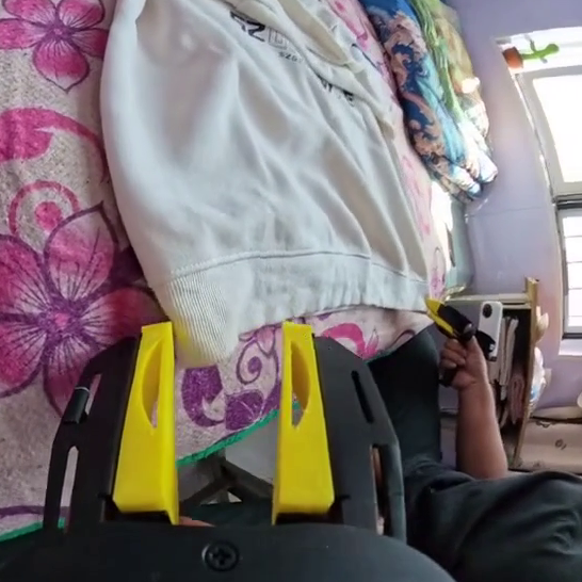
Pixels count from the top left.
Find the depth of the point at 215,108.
21.1 cm.

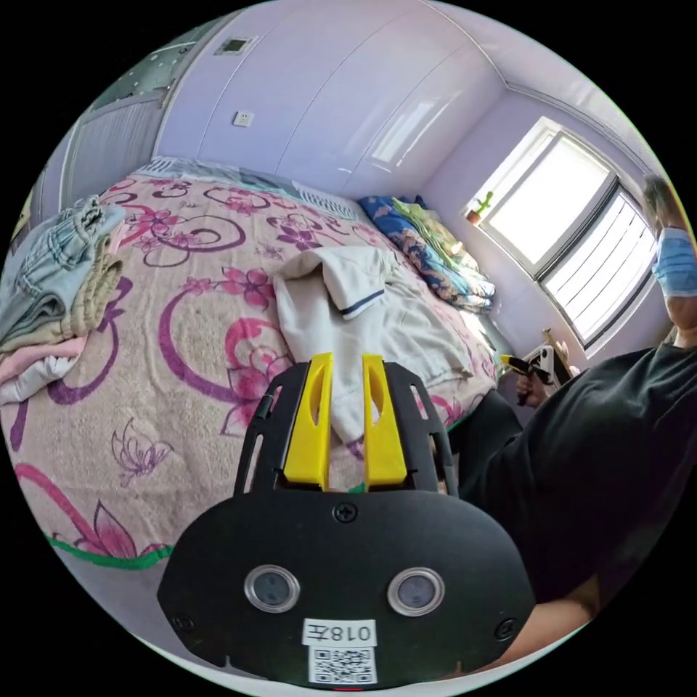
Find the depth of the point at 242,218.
46.0 cm.

